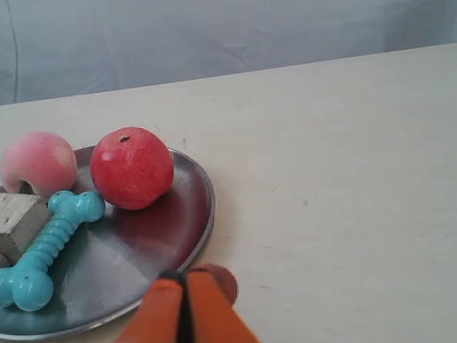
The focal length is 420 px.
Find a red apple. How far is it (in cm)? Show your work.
Pixel: (132, 168)
Edge pixels: (99, 192), (163, 142)
Apparent span = √((163 - 99)² + (192 - 142)²) = 81 px
Physical span ≈ 7.9 cm
Depth = focal length · physical span / apparent span = 420 · 7.9 / 81 = 41.0 cm
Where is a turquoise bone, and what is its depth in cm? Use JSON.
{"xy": [42, 251], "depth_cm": 37.2}
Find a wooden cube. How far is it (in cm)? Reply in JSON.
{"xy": [6, 223], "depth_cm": 37.0}
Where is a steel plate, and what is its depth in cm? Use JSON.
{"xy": [119, 266], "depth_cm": 37.2}
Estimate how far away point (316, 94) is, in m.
0.565
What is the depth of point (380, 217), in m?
0.367
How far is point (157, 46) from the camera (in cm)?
77.9
